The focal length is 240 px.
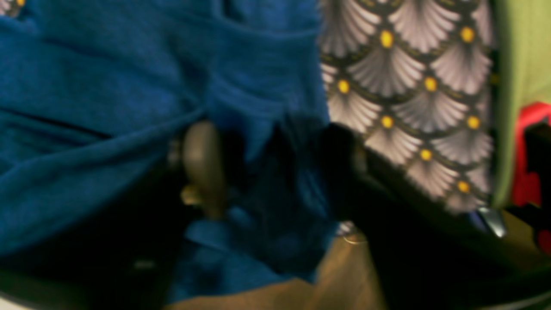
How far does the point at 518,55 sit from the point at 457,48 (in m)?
0.028

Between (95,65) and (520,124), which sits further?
(520,124)

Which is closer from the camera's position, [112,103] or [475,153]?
[112,103]

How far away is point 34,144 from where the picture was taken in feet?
0.306

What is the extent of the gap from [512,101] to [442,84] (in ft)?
0.117

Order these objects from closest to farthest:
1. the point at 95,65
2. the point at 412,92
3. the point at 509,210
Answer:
1. the point at 95,65
2. the point at 412,92
3. the point at 509,210

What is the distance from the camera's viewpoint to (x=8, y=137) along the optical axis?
0.091 meters

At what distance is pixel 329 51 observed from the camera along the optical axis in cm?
10.1

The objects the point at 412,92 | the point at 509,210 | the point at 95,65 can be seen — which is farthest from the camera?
the point at 509,210

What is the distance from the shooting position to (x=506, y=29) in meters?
0.101

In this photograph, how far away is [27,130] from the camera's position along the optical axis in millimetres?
91

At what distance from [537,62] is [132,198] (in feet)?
0.575

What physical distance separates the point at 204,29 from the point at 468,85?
0.119 m

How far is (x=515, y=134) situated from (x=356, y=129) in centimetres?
7.9

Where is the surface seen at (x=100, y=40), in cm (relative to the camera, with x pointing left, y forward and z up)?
(6.4, 8.5, 4.2)

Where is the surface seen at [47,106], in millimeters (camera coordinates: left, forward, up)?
(88, 90, 19)

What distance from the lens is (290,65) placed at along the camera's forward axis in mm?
91

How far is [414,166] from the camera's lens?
125 mm

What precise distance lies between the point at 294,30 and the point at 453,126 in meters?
0.092

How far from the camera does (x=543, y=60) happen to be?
107 mm

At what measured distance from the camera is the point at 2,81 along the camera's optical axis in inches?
3.36

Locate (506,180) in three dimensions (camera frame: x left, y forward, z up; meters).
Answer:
(-0.126, 0.127, -0.013)

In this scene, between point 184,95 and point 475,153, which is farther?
point 475,153
